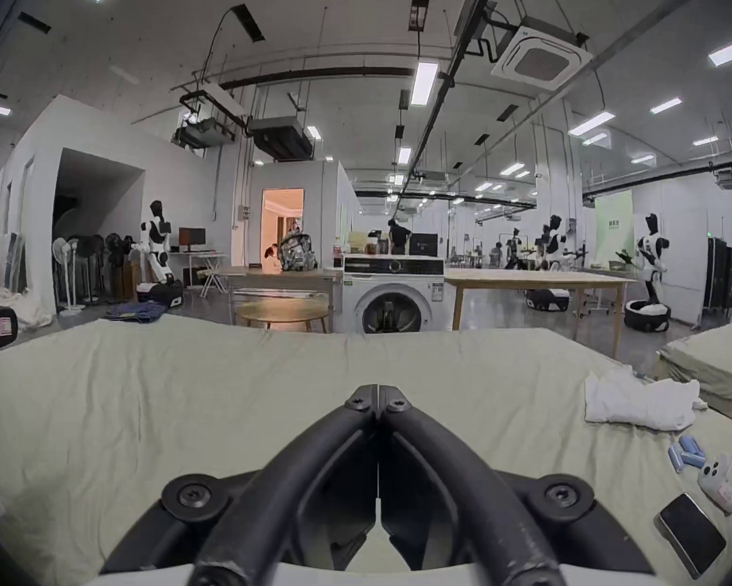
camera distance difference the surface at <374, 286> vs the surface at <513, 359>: 0.79 meters
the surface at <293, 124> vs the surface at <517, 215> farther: the surface at <517, 215>
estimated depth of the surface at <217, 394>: 0.52 meters
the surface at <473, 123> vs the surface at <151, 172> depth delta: 3.07 meters
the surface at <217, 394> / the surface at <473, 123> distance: 9.06 meters
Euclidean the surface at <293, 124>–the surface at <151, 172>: 3.02 meters
